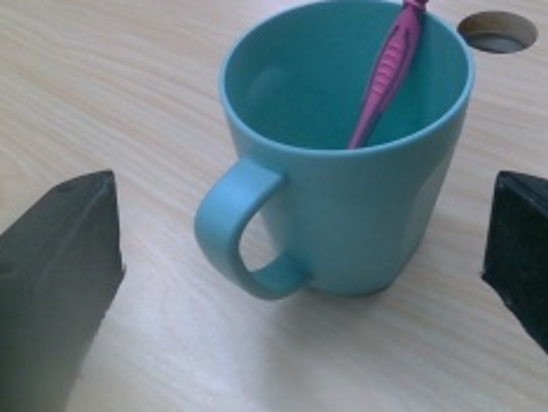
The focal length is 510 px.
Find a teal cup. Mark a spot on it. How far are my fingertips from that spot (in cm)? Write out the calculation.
Where the fingertips would meet: at (299, 197), depth ≈ 11.2 cm
Teal cup: at (345, 200), depth ≈ 16.5 cm
Ahead = object depth − fingertip depth = 16.5 − 11.2 = 5.3 cm
Right of the fingertips ≈ 1.9 cm
Down from the fingertips ≈ 0.4 cm
Straight-line distance = √(ahead² + right² + down²) = √(5.3² + 1.9² + 0.4²) = 5.6 cm
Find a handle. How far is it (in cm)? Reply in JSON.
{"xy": [247, 186], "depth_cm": 15.7}
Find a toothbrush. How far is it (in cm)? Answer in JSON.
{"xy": [396, 55], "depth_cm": 19.1}
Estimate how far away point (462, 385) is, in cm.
19.5
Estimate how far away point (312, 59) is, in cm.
21.8
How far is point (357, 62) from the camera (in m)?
0.218
